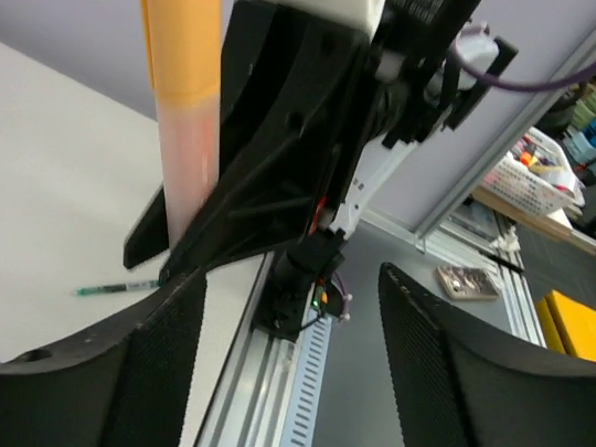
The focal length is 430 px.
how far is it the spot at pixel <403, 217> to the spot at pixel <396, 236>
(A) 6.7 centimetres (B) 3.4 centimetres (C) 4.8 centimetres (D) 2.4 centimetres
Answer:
(C) 4.8 centimetres
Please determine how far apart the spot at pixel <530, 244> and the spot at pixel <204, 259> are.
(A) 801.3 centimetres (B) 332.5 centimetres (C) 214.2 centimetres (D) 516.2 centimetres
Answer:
(B) 332.5 centimetres
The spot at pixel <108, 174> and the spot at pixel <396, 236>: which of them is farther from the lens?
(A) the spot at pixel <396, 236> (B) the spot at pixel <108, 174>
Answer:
(A) the spot at pixel <396, 236>
